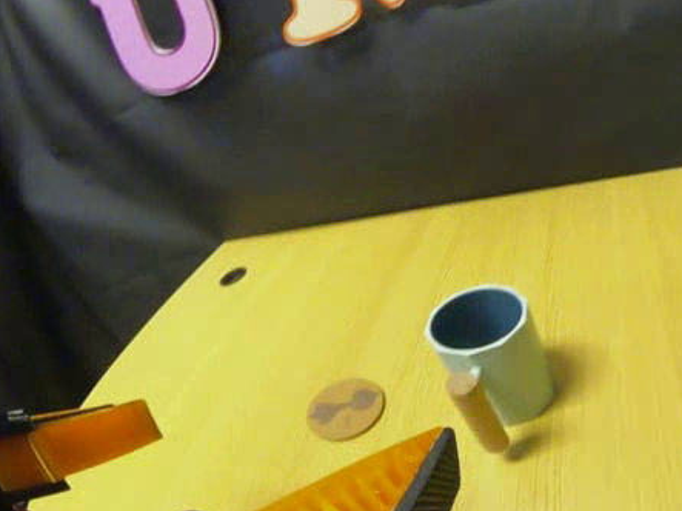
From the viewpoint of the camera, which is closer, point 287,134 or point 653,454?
point 653,454

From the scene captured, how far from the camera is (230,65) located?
2.424 ft

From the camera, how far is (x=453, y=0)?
56.1 centimetres

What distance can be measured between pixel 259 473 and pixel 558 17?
0.671 metres

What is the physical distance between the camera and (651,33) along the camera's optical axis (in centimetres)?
47.2

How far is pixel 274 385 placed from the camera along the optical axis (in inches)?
21.48

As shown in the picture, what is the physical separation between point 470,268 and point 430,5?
392mm

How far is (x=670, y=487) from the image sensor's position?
0.753 ft

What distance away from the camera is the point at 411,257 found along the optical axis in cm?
66.1

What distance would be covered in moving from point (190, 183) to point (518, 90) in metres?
0.625

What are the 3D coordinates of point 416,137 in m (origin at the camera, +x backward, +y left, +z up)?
(-0.696, -0.103, 0.191)

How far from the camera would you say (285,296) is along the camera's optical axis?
2.387 feet

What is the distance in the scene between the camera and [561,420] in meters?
0.325

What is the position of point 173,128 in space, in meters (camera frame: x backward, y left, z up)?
(-0.850, 0.329, 0.238)

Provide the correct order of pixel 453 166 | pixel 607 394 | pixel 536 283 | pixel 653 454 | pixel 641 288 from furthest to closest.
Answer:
pixel 453 166, pixel 536 283, pixel 641 288, pixel 607 394, pixel 653 454

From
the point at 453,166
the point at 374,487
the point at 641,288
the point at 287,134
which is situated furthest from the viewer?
the point at 287,134

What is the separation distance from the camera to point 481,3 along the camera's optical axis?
1.798ft

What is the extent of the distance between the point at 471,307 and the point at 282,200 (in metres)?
0.564

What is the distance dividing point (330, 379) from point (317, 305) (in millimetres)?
168

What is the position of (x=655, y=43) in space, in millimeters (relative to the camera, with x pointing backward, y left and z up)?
(-479, -370, 312)

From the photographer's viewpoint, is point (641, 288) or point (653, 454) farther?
point (641, 288)

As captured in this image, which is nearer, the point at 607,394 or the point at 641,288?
the point at 607,394

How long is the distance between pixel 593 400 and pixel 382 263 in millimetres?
399
